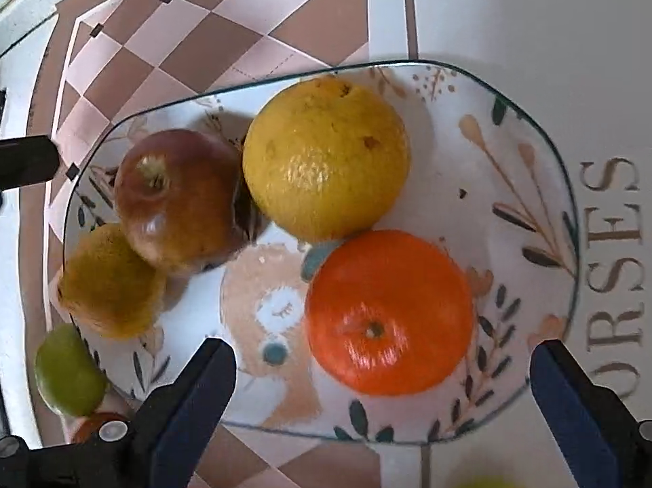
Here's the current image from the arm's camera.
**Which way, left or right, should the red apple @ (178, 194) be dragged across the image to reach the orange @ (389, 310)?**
right

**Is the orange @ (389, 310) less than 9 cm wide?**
yes

